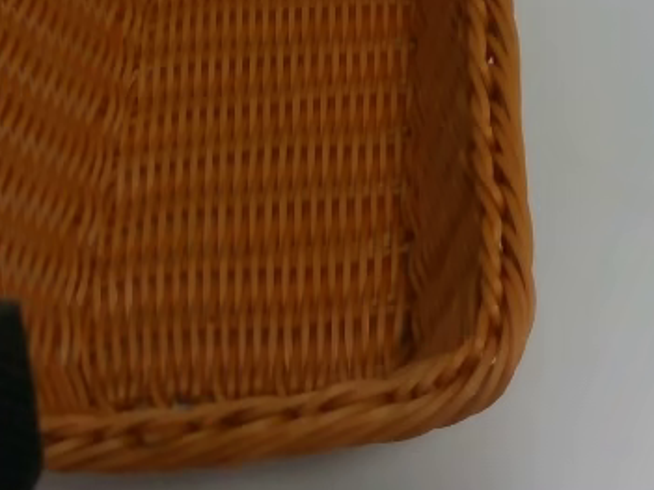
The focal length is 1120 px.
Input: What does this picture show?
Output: It shows a close view of an empty-looking brown wicker basket with a braided rim, resting on a pale surface.
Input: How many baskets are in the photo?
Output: Just one.
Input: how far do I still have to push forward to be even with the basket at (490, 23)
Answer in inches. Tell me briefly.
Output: The along-axis distance from the fingertips to the basket at (490, 23) works out to 8.4 inches.
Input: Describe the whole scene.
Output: An orange-brown woven basket fills most of the view, with its rounded corner at the lower right and no items visible inside it. It sits on a plain whitish-grey surface. A dark shape, probably part of the gripper, pokes in at the lower left edge.
